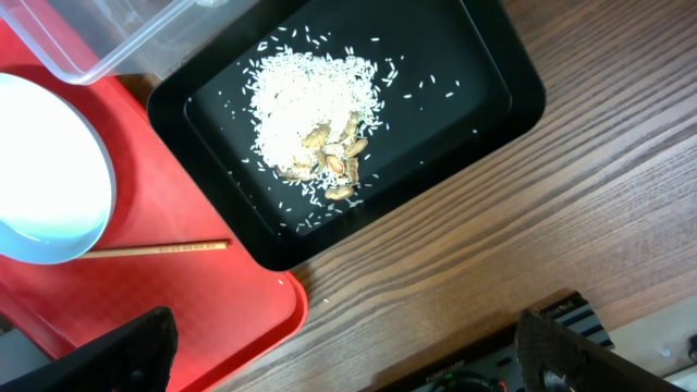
[request] Looking down the gripper's axis, how far ahead of the tips is the black tray seen at [479, 76]?
[reply] 23.3 centimeters.
[request] How far is it from the fingertips to the food scraps seen at [316, 109]?
[reply] The food scraps seen at [316, 109] is 23.7 centimeters away.
[request] In the gripper's own coordinates, how far up or down is the black tray seen at [479, 76] from its approach axis?
[reply] About 4.0 centimeters up.
[request] how far left-right is the black tray seen at [479, 76] relative to the hand
[reply] Best guess: 10.9 centimeters to the right.
